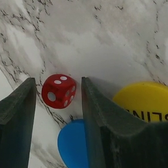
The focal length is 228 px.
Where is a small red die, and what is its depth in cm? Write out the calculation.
Pixel: (59, 91)
Edge pixels: (50, 107), (66, 75)
Size in pixels = sqrt((66 - 50)**2 + (107 - 75)**2) = 36 px
Real size ~ 2.3 cm
Distance = focal length * real size / size in pixels = 228 * 2.3 / 36 = 14.6 cm
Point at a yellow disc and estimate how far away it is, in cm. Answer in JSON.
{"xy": [153, 100], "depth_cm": 12.5}
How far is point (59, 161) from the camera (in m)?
0.186
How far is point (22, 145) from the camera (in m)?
0.104
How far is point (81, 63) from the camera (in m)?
0.151
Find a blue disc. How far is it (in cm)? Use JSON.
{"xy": [75, 146], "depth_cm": 16.3}
